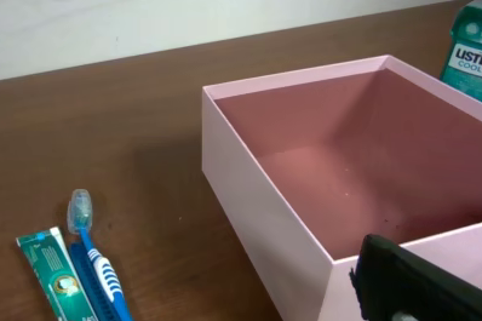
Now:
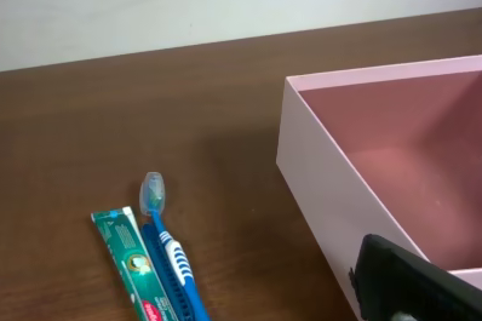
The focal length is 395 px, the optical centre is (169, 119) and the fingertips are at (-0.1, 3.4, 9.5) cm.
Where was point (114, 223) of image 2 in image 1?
[40, 246]
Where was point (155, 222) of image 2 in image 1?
[83, 240]
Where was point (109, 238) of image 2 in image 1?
[35, 261]
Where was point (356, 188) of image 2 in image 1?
[267, 190]
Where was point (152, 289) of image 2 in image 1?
[79, 309]
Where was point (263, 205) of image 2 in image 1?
[190, 212]
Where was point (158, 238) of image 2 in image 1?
[86, 256]
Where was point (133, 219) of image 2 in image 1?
[61, 240]
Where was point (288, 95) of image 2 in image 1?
[206, 103]
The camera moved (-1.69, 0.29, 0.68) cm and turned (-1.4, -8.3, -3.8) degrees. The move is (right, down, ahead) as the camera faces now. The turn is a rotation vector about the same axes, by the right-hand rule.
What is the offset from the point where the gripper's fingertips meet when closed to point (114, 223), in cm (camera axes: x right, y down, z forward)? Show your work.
Match in image 1: (40, 246)
Lens distortion: small
Corrected for the turn = (40, 246) rotated by (1.4, 8.3, 3.8) degrees = (94, 224)
Disparity in x = 94 - 114 = -20 px
Pixels from centre = 94 - 169 = -75 px
Depth = (focal length · move right - pixels from centre · move ahead) / disparity = (395 · (-1.69) - (-75) · 0.68) / (-20) = (-667.55 - (-51)) / (-20) = -616.55 / (-20) = 30.8 cm
Right of the camera = (x - centre x) · depth / focal length = (114 - 169) · 30.8 / 395 = -4.3 cm
Down from the camera = (y - centre y) · depth / focal length = (223 - 119) · 30.8 / 395 = 8.1 cm
From the fingertips = (right, down, depth) - fingertips = (-4.3, 8.1, 30.8) - (-0.1, 3.4, 9.5) = (-4.2, 4.7, 21.3) cm
Between the fingers? no
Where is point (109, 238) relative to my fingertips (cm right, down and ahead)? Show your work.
Match in image 1: (35, 261)
Lens distortion: small, but the point shifts too little to triangulate reliably
Depth ≈ 29.4 cm
Right of the camera = (x - centre x) · depth / focal length = (109 - 169) · 29.4 / 395 = -4.5 cm
Down from the camera = (y - centre y) · depth / focal length = (238 - 119) · 29.4 / 395 = 8.9 cm
From the fingertips = (right, down, depth) - fingertips = (-4.5, 8.9, 29.4) - (-0.1, 3.4, 9.5) = (-4.4, 5.5, 19.9) cm
Between the fingers? no
